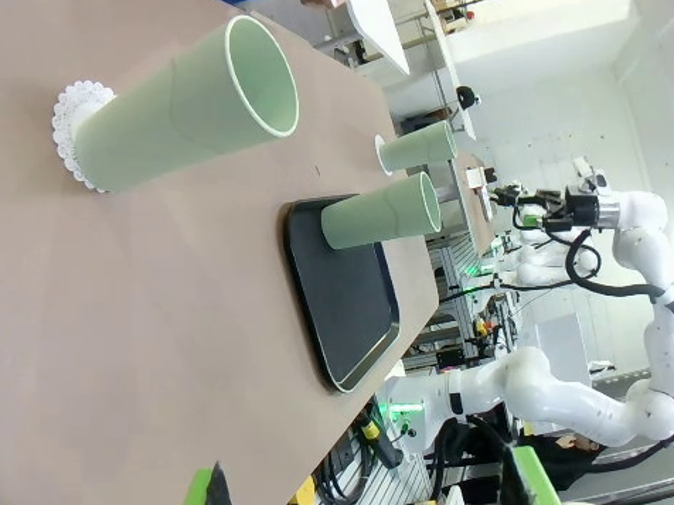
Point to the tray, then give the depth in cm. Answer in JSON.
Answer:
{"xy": [341, 294], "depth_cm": 74.4}

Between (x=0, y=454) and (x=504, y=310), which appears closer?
(x=0, y=454)

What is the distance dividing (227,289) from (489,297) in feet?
8.787

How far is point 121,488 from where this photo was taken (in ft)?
1.038

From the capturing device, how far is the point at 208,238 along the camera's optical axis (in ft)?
1.615

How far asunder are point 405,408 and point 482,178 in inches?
74.38

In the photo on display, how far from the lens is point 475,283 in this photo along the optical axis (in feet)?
9.537

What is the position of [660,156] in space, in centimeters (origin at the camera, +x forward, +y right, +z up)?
(414.8, 304.2, 96.5)

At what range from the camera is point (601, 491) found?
3.637m

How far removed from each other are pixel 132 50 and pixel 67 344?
0.914 feet

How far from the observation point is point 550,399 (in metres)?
1.016

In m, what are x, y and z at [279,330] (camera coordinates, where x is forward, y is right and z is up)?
(0.571, -0.065, -0.087)

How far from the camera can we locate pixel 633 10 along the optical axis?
3.573 meters

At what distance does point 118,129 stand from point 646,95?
16.670 ft

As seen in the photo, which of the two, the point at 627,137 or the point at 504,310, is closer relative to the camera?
the point at 504,310

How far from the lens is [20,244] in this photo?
0.296 meters

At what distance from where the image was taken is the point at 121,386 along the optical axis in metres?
0.347

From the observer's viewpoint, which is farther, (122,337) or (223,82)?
(122,337)
